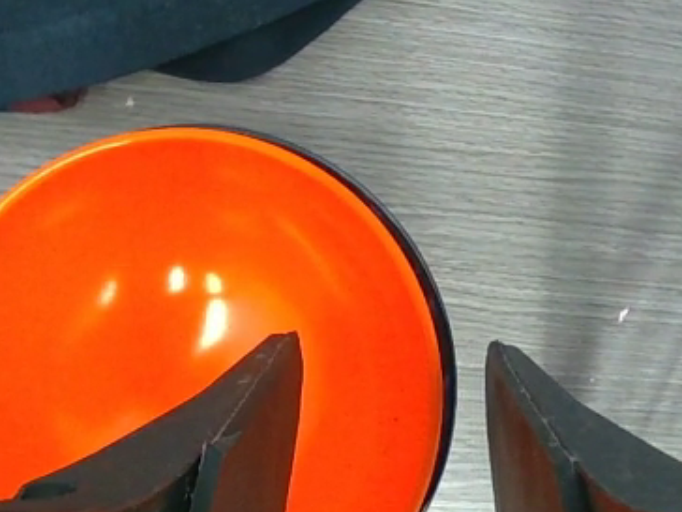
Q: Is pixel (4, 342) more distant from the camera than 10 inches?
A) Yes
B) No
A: B)
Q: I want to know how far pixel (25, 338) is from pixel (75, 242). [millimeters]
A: 24 millimeters.
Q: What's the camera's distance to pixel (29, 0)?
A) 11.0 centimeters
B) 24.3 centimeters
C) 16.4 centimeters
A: B)
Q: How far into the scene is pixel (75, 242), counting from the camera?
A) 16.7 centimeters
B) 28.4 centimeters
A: A)
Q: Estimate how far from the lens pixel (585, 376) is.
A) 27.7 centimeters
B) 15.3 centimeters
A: A)
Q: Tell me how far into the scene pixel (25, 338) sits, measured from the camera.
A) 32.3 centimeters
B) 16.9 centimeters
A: B)
